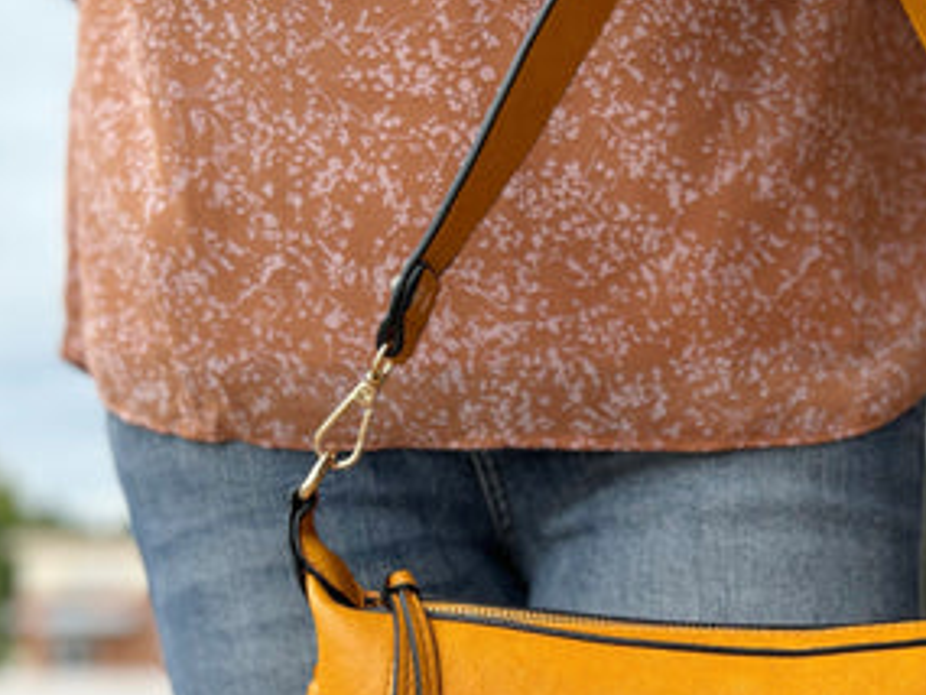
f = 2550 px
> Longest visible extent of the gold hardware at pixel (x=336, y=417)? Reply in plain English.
In real life, the gold hardware at pixel (x=336, y=417) is about 5.4 cm long.
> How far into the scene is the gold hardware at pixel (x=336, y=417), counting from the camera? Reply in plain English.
The gold hardware at pixel (x=336, y=417) sits 82.2 cm from the camera.
